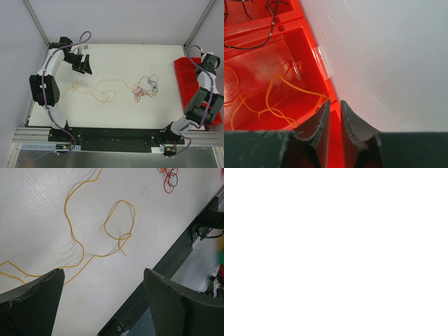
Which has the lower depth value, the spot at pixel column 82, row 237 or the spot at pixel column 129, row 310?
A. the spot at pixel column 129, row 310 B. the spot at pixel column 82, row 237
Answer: B. the spot at pixel column 82, row 237
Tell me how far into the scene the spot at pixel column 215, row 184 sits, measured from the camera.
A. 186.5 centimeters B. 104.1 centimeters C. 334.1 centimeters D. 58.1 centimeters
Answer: D. 58.1 centimeters
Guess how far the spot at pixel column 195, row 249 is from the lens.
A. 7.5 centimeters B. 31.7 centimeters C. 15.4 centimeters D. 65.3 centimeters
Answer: D. 65.3 centimeters
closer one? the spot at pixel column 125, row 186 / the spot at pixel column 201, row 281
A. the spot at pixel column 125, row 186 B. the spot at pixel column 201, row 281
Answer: A. the spot at pixel column 125, row 186
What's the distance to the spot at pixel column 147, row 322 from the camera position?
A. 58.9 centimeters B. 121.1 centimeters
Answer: A. 58.9 centimeters
